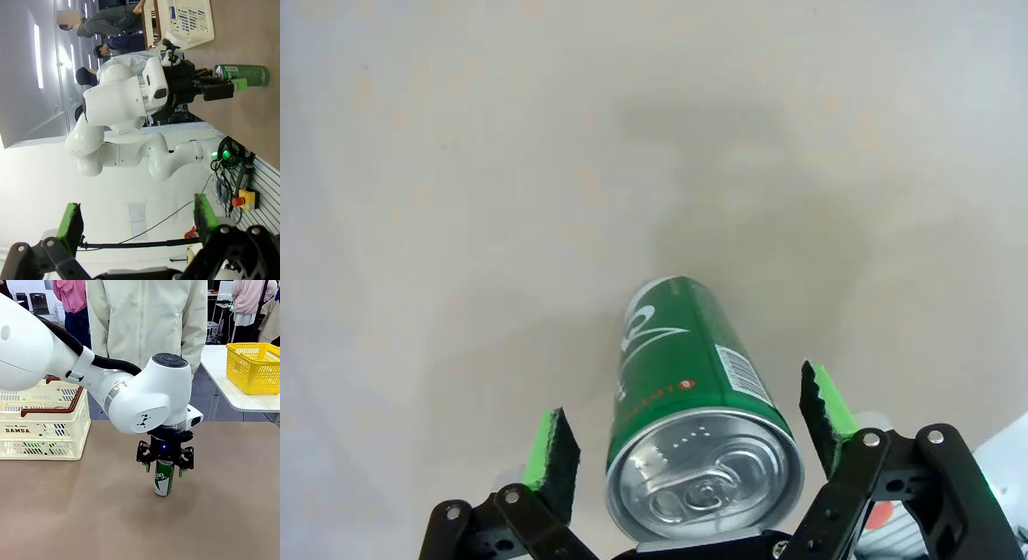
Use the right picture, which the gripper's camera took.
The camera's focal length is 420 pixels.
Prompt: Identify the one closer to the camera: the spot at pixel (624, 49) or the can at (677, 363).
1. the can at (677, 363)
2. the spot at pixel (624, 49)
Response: 1

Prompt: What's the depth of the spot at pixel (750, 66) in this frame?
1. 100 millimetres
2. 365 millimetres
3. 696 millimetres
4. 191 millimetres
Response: 4

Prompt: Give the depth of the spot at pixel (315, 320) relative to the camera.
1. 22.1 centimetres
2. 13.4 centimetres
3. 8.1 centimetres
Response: 1

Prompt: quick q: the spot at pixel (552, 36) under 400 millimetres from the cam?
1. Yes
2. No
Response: 1

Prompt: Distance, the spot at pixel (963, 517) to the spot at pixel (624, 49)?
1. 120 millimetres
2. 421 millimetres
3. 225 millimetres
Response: 3

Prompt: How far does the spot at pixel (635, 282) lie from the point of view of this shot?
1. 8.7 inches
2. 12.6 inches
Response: 1

